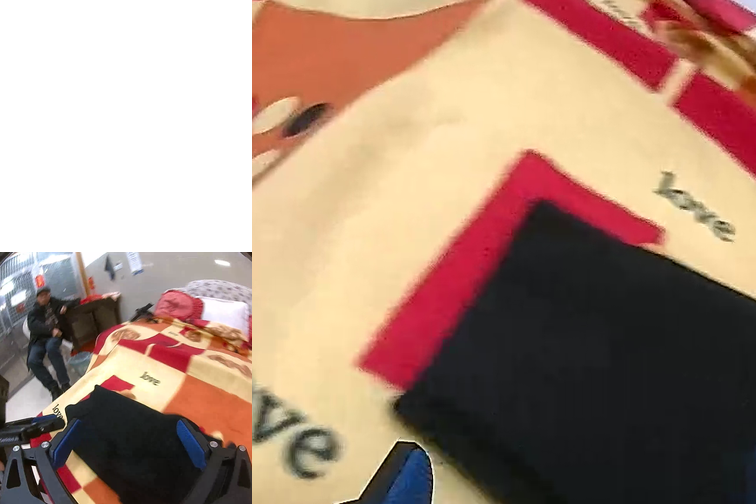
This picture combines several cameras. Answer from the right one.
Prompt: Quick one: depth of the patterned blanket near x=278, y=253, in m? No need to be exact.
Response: 0.19 m.

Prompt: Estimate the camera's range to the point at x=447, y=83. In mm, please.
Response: 298 mm.

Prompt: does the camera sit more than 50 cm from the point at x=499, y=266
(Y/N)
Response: N.

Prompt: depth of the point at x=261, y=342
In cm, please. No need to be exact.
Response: 17 cm.

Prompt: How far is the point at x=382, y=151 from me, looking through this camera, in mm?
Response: 245 mm.

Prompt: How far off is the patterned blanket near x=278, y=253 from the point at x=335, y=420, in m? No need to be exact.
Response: 0.07 m.

